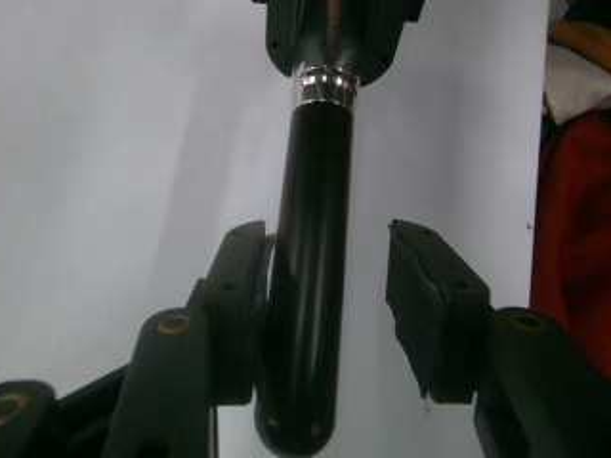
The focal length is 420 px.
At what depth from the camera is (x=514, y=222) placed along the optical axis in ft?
0.593

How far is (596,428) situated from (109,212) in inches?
6.12

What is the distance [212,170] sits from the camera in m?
0.166

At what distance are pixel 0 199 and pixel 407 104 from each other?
17.0cm

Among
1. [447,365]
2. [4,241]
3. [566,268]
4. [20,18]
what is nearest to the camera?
[447,365]

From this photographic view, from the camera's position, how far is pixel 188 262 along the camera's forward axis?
15.6 centimetres

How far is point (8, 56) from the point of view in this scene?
0.538 ft

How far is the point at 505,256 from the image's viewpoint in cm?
17.6

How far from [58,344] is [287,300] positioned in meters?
0.109

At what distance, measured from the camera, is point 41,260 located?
148 millimetres

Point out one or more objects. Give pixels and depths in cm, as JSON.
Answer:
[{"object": "black handle", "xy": [314, 229], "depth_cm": 8.3}]

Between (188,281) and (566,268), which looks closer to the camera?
(188,281)

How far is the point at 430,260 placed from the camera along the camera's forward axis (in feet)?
0.286

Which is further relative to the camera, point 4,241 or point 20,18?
point 20,18

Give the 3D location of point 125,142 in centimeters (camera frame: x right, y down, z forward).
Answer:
(-7.3, -3.5, 16.3)

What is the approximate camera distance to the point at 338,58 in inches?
4.37

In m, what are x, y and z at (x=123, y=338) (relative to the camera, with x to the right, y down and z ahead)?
(-0.066, 0.040, 0.146)

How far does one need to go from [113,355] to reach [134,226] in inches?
1.89
